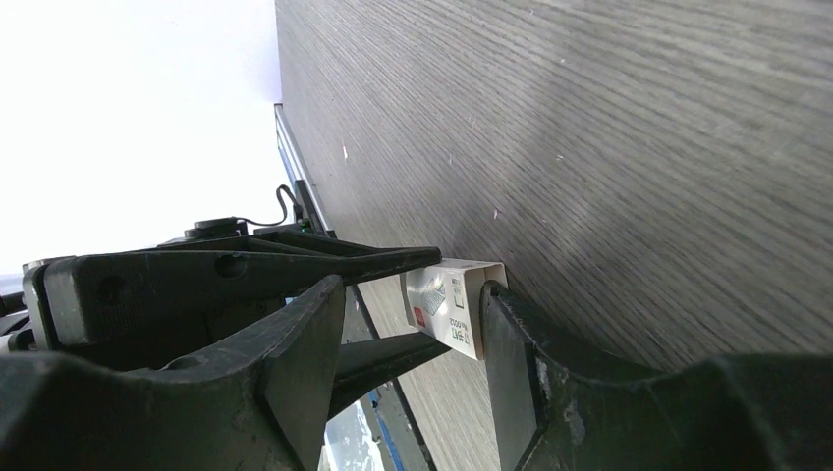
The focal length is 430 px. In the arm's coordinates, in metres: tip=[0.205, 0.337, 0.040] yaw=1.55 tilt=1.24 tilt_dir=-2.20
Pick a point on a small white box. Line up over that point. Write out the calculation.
Small white box: pixel (441, 287)
Going straight down, the gripper lands at: (410, 284)
Offset right in the picture ≈ -0.002 m
Offset up in the picture ≈ -0.004 m
Picture right, in the arm's axes = (cos(yaw), sin(yaw)) = (cos(1.55), sin(1.55)) = (0.021, 1.000)
Picture up, in the arm's axes = (-sin(yaw), cos(yaw)) = (-1.000, 0.021)
Move = offset right × picture right + offset up × picture up = -0.002 × (0.021, 1.000) + (-0.004) × (-1.000, 0.021) = (0.004, -0.002) m
New position = tip + move = (0.205, 0.337) + (0.004, -0.002) = (0.209, 0.335) m
Length of the move = √(0.004² + (-0.002)²) = 0.004 m
Lined up before moving (within 0.02 m)? 0.004 < 0.02, so yes
